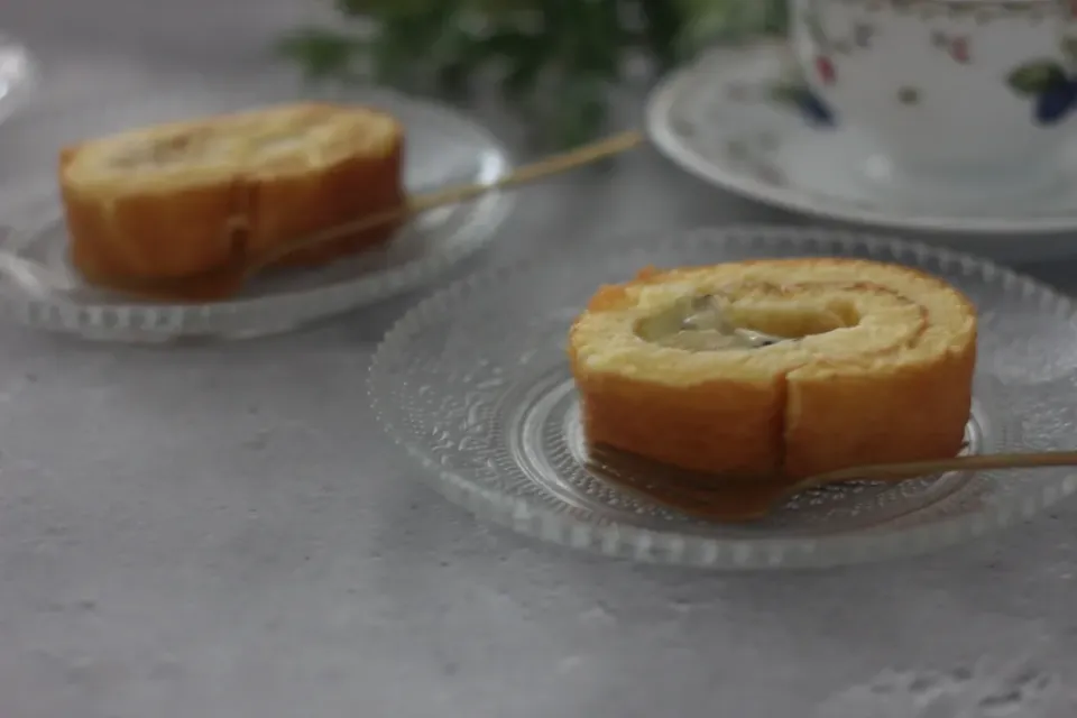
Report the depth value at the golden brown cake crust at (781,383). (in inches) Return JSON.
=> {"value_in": 16.6}
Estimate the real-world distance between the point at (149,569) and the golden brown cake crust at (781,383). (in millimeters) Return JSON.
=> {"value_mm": 135}
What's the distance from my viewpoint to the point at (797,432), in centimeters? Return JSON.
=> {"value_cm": 42.2}
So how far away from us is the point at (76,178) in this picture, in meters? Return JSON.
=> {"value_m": 0.530}
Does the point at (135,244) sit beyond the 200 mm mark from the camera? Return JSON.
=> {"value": true}
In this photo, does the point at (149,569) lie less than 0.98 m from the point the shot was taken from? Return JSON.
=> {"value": true}
